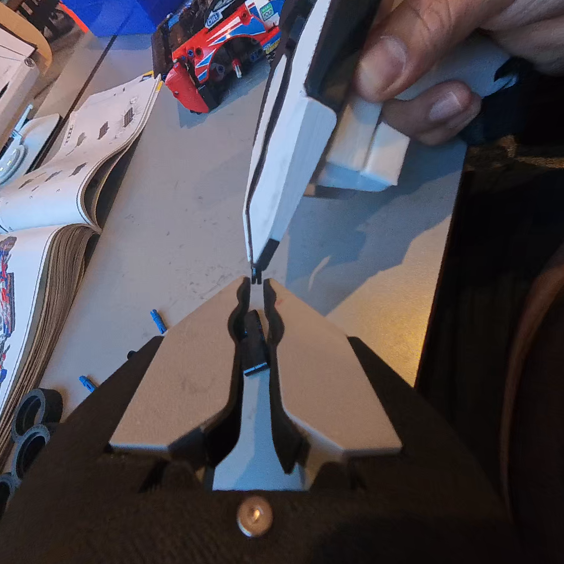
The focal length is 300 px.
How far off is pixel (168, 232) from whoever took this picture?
The camera is 26.3 centimetres from pixel (168, 232).
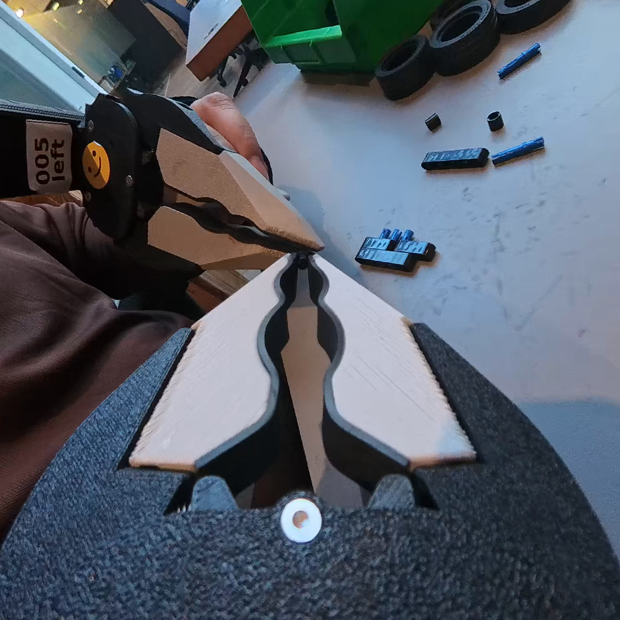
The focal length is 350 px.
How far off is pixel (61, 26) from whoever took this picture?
The camera is 446.8 centimetres from pixel (61, 26).
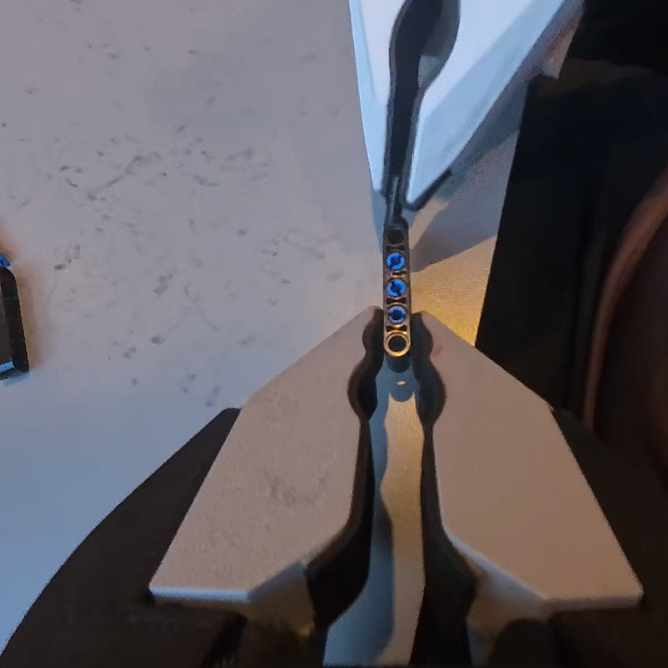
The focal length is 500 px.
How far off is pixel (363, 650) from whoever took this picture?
The camera is 12.8 centimetres from pixel (363, 650).
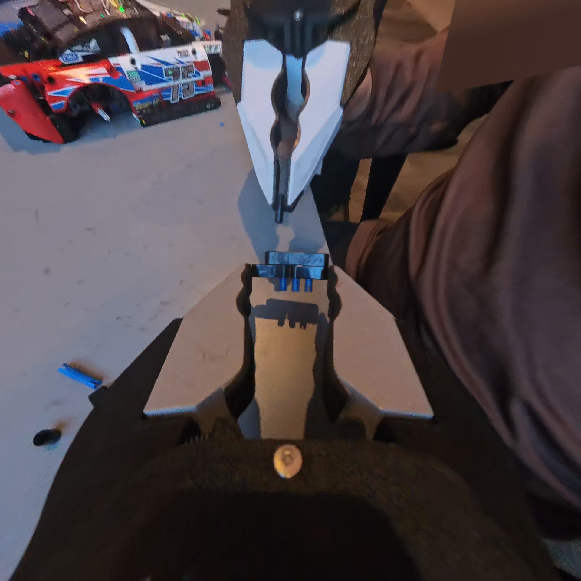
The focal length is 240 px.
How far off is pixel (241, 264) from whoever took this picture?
The camera is 19.8 centimetres from pixel (241, 264).
